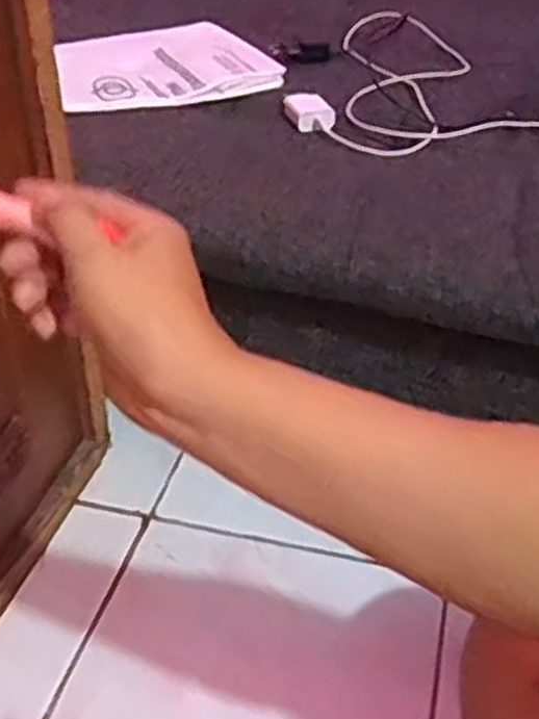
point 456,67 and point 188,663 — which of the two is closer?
point 188,663

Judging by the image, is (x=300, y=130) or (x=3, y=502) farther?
(x=300, y=130)

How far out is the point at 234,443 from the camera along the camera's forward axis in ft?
1.210

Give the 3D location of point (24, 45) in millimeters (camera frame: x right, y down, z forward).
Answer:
(-194, -251, 630)

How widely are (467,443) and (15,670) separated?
0.527 meters

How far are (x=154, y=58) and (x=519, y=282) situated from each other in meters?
0.550

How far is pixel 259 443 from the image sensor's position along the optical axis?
0.366 meters

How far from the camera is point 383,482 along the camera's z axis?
1.194 ft

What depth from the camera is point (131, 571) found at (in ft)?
2.632

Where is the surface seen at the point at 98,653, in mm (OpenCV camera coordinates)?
(-141, 244, 752)

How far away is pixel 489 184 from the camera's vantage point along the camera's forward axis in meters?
0.759

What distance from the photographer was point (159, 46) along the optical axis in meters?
0.974

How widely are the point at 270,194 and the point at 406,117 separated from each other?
8.70 inches

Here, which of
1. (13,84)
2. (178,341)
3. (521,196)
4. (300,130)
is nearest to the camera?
(178,341)

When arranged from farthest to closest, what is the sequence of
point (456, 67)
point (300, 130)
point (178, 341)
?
point (456, 67) > point (300, 130) > point (178, 341)

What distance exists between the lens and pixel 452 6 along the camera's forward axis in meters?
1.328

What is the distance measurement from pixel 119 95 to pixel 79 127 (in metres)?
0.081

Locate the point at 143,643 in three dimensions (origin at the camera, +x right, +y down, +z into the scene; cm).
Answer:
(-10.6, 24.1, 76.5)

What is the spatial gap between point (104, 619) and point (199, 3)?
93.5cm

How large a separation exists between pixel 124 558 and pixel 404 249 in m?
0.396

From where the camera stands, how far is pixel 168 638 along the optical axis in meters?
0.770

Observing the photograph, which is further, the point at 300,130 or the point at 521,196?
the point at 300,130

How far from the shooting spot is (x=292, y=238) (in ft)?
2.290
